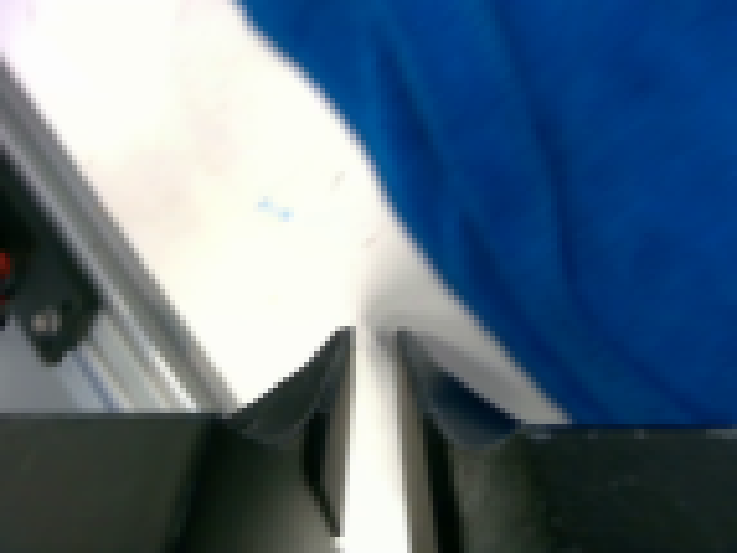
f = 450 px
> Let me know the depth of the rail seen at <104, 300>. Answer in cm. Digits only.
24
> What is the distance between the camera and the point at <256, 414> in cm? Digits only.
8
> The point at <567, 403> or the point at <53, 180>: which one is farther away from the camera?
point at <53, 180>
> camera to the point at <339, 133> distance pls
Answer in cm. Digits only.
15
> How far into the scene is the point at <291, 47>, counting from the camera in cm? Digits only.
15
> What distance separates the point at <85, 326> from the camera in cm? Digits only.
25
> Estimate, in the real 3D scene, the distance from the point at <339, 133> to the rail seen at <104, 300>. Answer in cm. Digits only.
17
